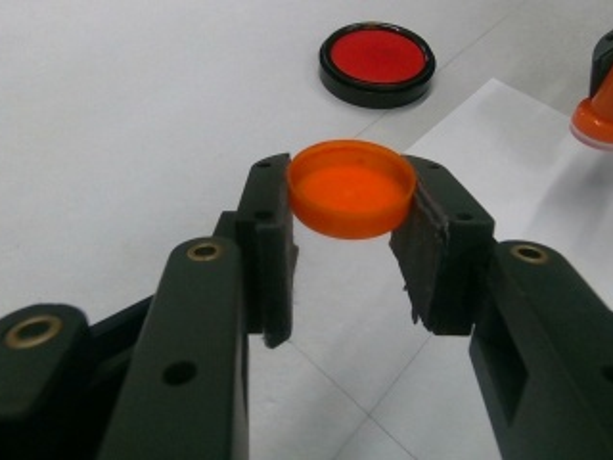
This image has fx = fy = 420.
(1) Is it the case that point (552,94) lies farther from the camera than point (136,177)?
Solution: Yes
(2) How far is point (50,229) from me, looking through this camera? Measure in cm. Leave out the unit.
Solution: 18.9
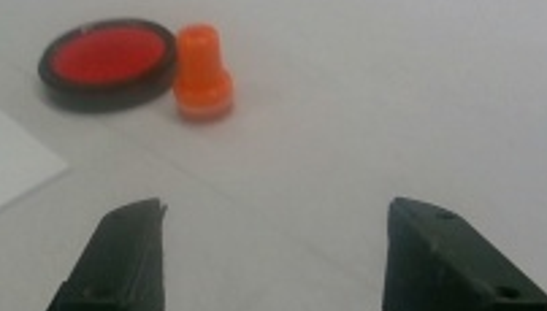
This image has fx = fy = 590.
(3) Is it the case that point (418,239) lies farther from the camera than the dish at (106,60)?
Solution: No
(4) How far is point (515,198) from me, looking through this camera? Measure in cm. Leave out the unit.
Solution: 21.7
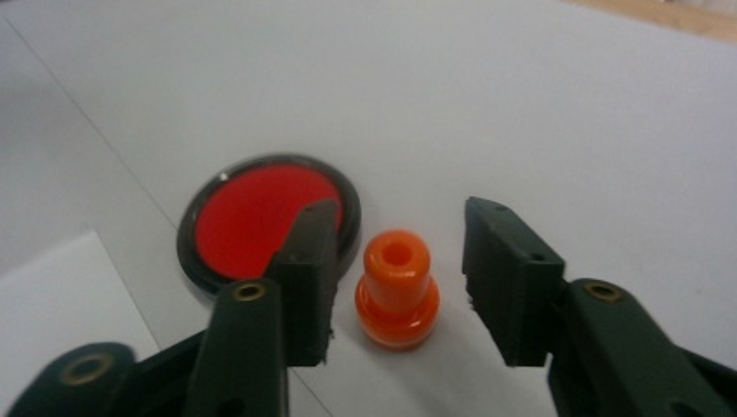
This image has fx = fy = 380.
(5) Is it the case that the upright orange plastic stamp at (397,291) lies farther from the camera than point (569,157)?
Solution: No
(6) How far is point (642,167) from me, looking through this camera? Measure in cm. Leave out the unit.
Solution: 16.1
